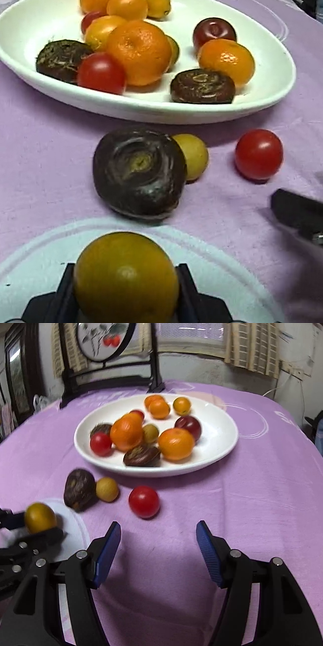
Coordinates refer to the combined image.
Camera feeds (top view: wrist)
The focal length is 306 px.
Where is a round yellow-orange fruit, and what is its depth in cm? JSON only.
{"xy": [126, 283], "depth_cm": 9.3}
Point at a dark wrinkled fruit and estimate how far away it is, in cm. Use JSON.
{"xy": [139, 172], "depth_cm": 13.5}
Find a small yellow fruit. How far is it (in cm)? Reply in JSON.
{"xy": [193, 157], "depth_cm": 15.5}
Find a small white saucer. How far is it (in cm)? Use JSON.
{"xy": [51, 62], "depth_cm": 18.1}
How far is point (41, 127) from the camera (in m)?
0.179
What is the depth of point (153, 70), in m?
0.185
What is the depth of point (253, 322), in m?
0.122
